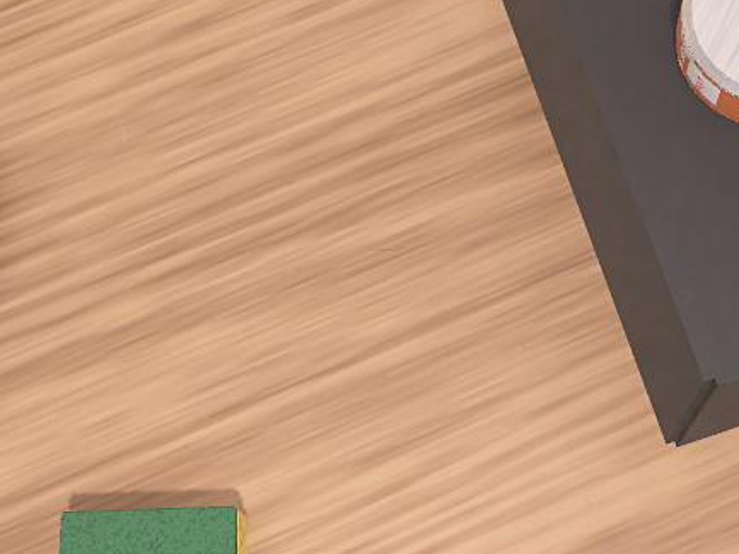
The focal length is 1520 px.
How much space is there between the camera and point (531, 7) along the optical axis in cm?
79.6

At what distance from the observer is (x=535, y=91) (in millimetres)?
879

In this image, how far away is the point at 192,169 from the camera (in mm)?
885

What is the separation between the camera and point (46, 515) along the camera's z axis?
2.751 feet

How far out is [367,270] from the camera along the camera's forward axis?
33.83 inches

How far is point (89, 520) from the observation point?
79.9 cm

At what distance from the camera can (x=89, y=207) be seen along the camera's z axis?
0.884 meters
